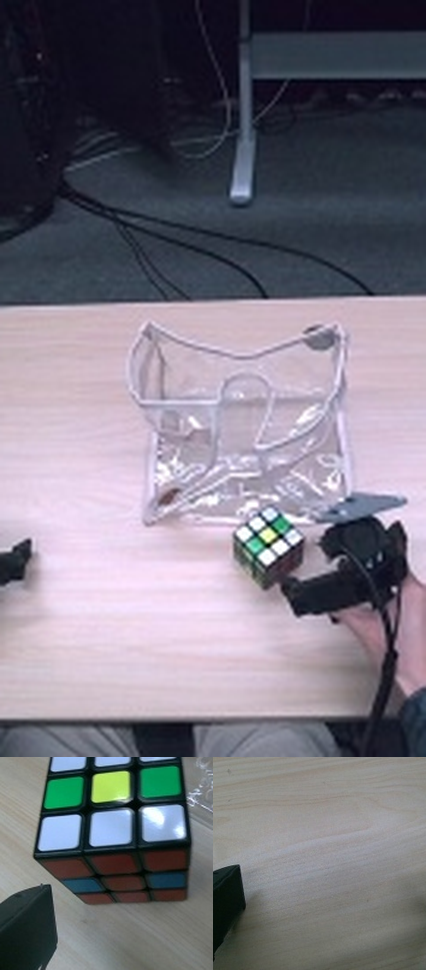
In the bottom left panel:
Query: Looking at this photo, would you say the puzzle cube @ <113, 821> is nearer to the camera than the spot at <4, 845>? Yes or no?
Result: Yes
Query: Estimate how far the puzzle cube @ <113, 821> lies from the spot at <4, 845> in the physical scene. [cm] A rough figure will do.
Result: 11
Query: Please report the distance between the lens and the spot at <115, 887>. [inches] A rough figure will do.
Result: 5
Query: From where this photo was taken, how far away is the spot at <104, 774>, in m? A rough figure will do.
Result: 0.11
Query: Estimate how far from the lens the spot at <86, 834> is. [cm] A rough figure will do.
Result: 10
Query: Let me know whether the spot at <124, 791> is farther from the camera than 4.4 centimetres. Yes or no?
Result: Yes
